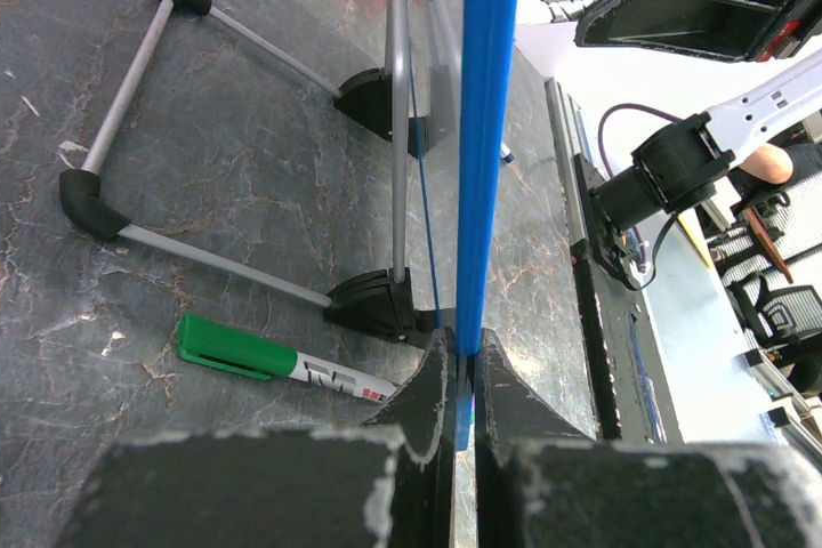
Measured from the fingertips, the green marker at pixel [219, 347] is 8.9 centimetres away.
